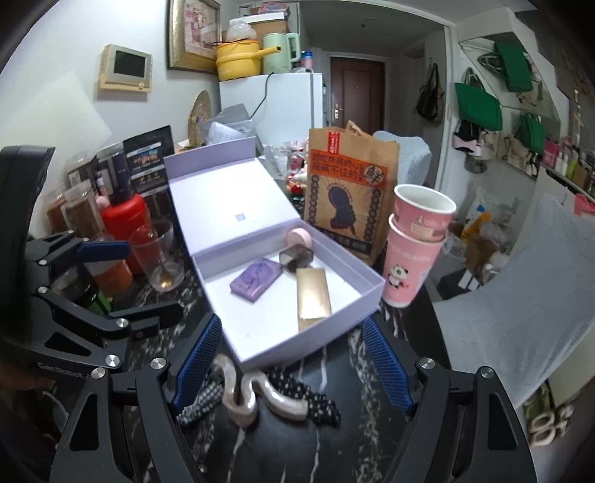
1. Which one is more distant from the lens: the spot at <410, 127> or the spot at <235, 360>? Return JSON.
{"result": "spot at <410, 127>"}
2. Find the depth of the spot at <432, 86>. Measure in mm. Return JSON.
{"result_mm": 1382}
3. Tell me the distance from the viewpoint to the spot at <244, 154>. Measure in mm. Return JSON.
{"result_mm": 502}
4. Distance, the spot at <406, 248> to the spot at <235, 360> (mm)? Return JSON.
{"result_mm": 260}
5. Find the real distance, not the image one, between the spot at <244, 154> and the spot at <432, 86>. Measure in mm. Return JSON.
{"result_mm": 2093}
6. What is the Euclidean distance between the spot at <327, 199> and the spot at <399, 122> (mm)? Return JSON.
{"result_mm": 3087}
